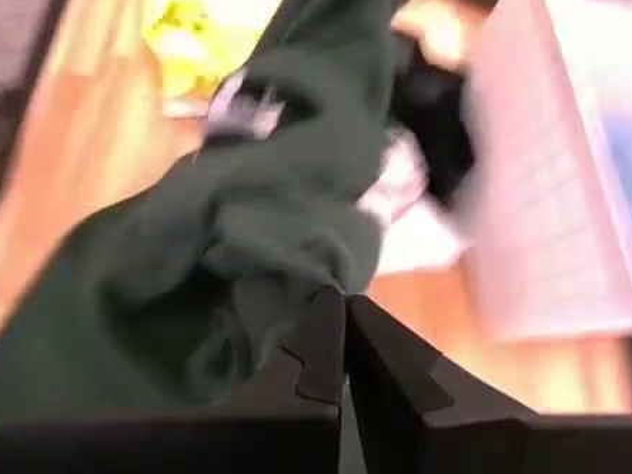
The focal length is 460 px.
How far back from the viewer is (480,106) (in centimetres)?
51.9

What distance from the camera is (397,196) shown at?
1.640ft

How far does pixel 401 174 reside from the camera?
498mm

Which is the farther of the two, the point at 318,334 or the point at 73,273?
the point at 73,273

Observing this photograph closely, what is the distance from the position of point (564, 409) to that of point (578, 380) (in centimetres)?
4.4

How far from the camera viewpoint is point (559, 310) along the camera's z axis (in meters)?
0.41

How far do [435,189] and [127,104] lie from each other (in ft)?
1.14

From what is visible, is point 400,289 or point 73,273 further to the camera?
point 400,289

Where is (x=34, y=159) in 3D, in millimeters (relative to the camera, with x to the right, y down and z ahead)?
(-260, -72, 414)

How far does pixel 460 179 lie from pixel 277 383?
49.9 cm

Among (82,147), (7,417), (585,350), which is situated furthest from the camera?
(585,350)

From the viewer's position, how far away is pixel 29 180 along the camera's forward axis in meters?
0.41

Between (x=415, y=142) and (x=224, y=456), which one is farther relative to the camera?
(x=415, y=142)

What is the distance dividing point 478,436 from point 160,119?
1.583ft

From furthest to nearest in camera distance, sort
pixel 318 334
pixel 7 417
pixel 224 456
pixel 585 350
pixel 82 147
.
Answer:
pixel 585 350 → pixel 82 147 → pixel 7 417 → pixel 318 334 → pixel 224 456

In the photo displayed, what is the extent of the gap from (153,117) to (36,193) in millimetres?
135

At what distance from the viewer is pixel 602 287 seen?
362mm

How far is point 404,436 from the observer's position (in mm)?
66

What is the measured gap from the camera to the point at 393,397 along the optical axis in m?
0.07

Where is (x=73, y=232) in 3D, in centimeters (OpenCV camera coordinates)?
(-21.5, -0.4, 39.9)

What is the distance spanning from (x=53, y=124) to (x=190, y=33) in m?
0.17

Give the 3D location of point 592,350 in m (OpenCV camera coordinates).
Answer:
(0.339, 0.139, 0.574)

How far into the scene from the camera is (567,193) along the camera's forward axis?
39.8 cm
